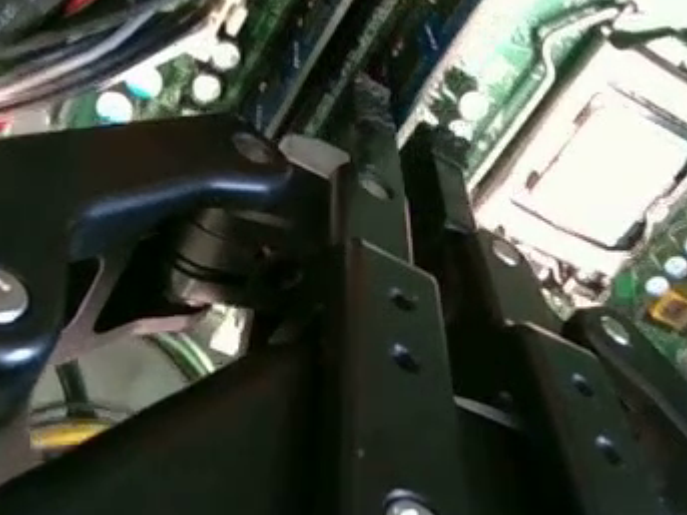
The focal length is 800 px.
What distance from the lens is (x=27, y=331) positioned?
2.69 inches

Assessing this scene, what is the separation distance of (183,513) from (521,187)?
0.471 ft

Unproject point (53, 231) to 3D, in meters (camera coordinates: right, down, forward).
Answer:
(-0.029, -0.003, 0.080)

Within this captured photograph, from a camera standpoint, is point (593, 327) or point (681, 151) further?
point (681, 151)

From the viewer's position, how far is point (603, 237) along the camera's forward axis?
20.1 centimetres

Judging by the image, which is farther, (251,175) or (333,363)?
(251,175)

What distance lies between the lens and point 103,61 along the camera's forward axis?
4.68 inches

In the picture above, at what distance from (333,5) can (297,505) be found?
103mm

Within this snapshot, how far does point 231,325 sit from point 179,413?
0.125 meters

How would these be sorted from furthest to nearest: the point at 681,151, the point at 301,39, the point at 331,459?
the point at 681,151, the point at 301,39, the point at 331,459

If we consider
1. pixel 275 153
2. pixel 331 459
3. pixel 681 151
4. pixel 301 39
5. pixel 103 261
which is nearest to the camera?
pixel 331 459

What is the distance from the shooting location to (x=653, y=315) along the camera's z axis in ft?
0.709

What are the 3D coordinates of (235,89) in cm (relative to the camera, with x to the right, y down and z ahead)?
(-2.3, -3.7, 17.0)

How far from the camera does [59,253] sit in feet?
0.256

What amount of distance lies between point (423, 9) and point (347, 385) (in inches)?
4.26

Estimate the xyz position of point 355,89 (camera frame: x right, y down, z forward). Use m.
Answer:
(0.002, -0.035, 0.162)

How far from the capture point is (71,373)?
239 millimetres

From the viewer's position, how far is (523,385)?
0.307 feet

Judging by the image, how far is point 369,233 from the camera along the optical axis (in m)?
0.109

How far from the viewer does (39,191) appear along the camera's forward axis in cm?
8.4

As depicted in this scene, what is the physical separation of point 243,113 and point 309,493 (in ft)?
0.373

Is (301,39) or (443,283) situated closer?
(443,283)

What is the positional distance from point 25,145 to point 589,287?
16.2 centimetres
